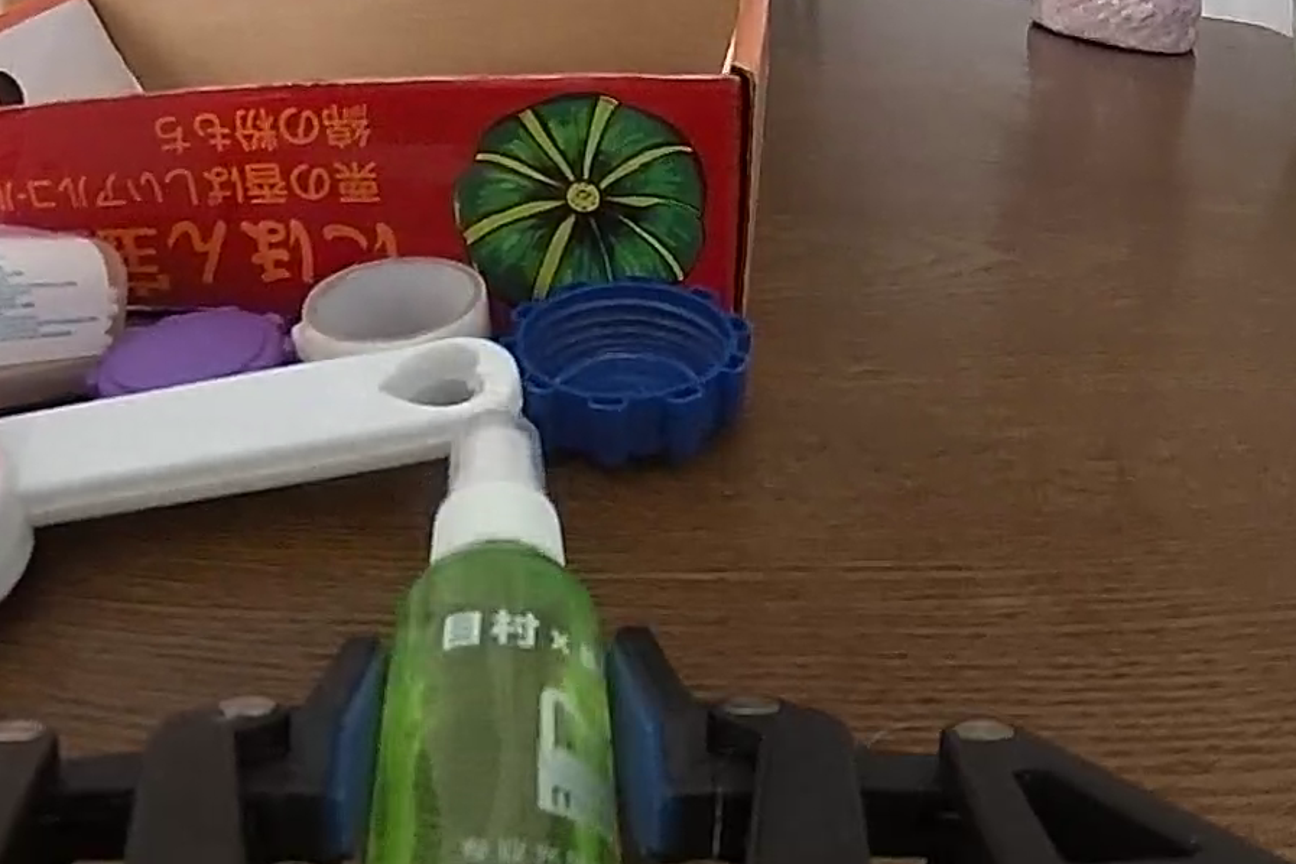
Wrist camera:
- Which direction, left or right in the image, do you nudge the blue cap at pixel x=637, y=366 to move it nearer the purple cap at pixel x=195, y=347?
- Left
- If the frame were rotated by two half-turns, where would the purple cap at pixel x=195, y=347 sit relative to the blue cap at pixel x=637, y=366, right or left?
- Left
